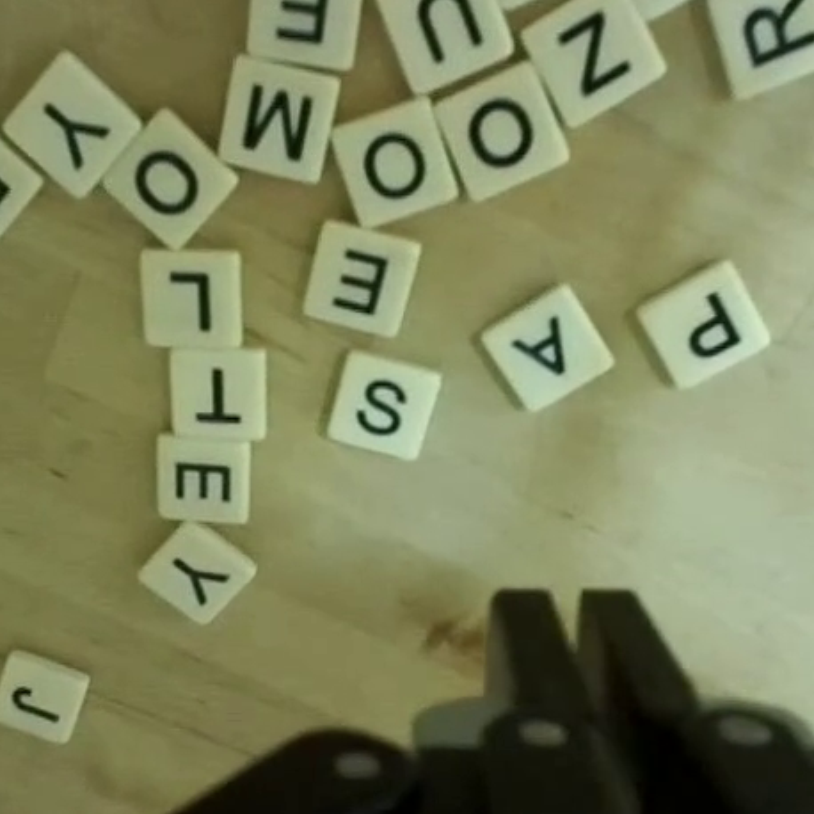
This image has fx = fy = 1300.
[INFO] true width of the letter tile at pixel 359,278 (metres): 0.019
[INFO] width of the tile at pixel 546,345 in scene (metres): 0.019
